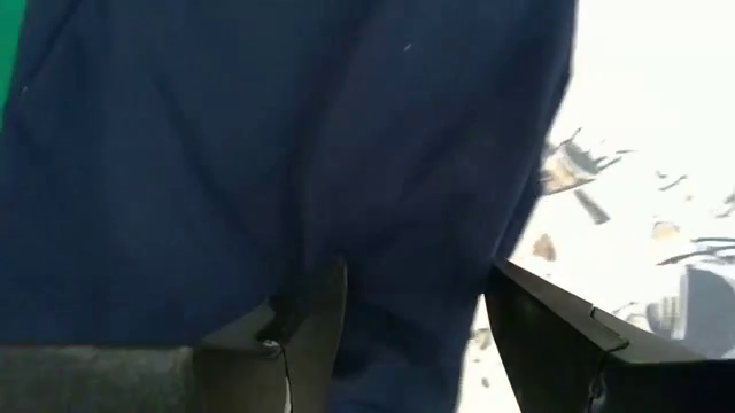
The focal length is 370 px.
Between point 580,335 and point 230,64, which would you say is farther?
point 230,64

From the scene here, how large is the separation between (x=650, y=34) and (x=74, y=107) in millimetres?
240

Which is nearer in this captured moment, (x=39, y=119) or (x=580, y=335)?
(x=580, y=335)

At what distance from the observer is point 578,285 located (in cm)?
14.4

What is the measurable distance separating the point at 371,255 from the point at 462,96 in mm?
66

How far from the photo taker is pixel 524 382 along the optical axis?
0.081m

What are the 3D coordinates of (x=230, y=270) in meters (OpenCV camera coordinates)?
(-0.053, 0.023, 0.141)

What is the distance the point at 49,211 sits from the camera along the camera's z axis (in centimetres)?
14.2

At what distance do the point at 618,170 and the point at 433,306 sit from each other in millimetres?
96

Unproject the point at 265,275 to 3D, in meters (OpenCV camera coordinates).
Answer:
(-0.040, 0.025, 0.141)

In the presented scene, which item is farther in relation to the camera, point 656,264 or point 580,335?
point 656,264

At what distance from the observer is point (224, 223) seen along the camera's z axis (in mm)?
142

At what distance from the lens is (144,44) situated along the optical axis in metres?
0.147

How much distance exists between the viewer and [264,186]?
142 mm

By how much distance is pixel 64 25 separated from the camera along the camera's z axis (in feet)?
0.483

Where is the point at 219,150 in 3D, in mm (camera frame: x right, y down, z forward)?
(-58, -23, 144)

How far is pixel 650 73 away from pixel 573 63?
34 millimetres

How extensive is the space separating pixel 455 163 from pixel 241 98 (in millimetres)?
86

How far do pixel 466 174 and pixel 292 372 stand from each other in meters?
0.094

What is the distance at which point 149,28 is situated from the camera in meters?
0.147

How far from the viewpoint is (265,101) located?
0.144 meters
